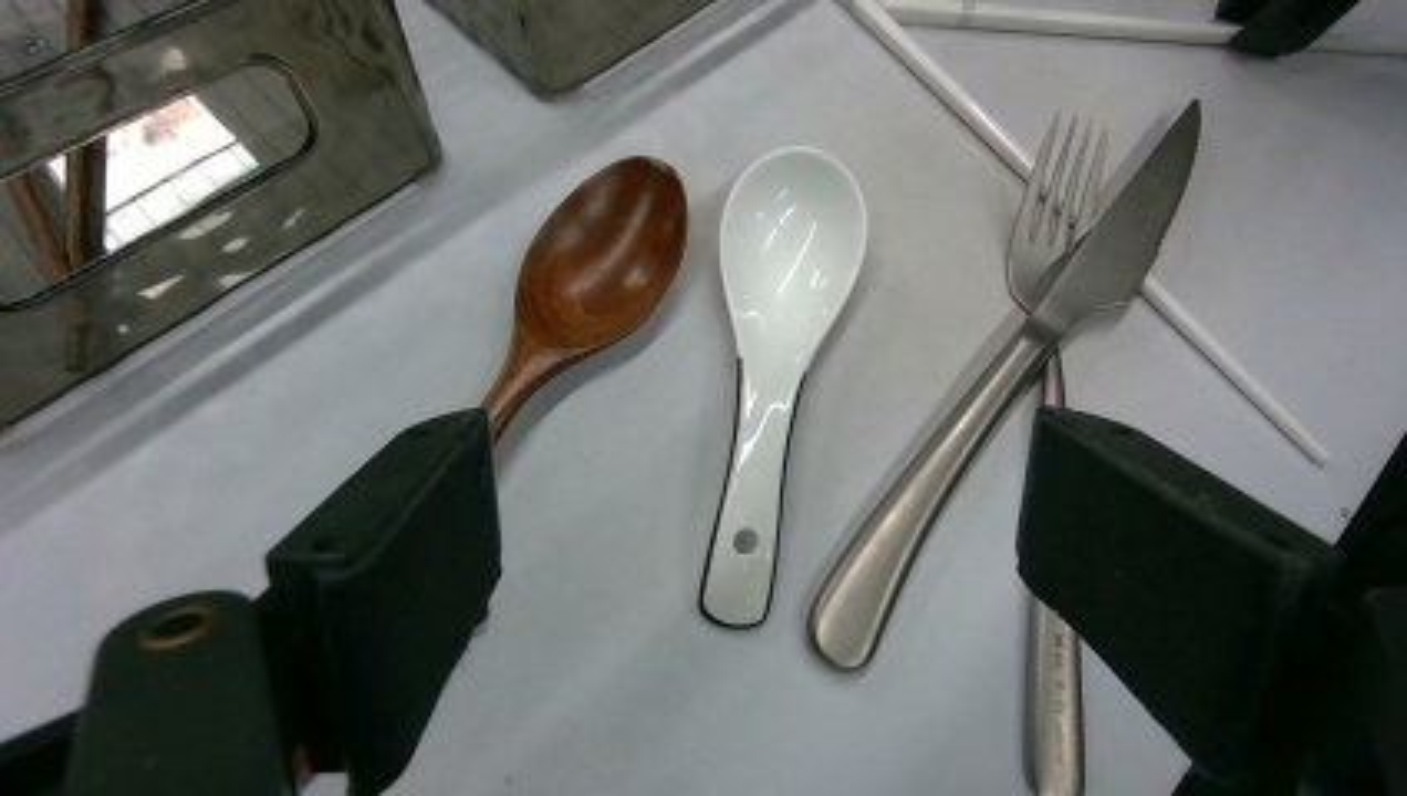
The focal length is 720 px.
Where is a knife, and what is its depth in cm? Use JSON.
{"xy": [1096, 273], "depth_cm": 21.7}
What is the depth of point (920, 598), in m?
0.182
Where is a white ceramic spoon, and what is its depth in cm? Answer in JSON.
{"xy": [794, 210], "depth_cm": 21.0}
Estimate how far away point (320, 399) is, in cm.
19.4
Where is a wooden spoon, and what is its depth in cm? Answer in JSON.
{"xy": [602, 257], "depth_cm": 20.1}
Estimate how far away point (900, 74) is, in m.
0.259
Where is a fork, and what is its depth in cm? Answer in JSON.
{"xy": [1053, 223], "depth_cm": 23.2}
